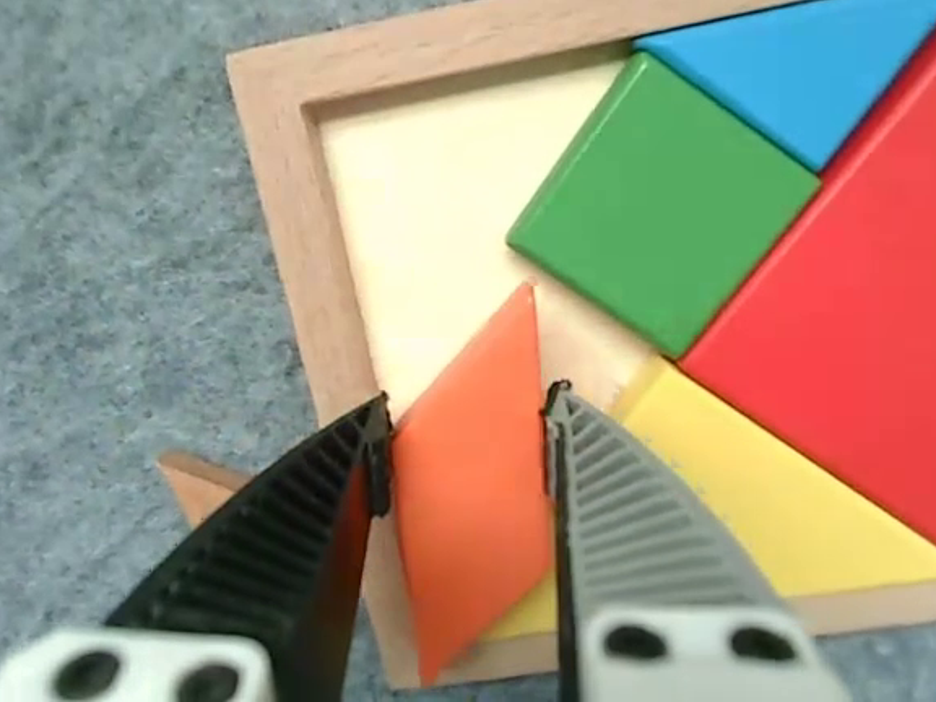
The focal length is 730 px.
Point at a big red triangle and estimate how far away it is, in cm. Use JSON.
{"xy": [844, 361], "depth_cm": 12.0}
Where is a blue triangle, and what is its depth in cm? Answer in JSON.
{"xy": [810, 62], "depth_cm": 10.9}
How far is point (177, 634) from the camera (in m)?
0.077
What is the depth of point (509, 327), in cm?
11.5
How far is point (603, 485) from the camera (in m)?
0.100
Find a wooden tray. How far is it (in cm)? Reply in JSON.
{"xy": [285, 199], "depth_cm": 11.9}
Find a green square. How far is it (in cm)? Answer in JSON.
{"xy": [665, 199], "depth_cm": 11.5}
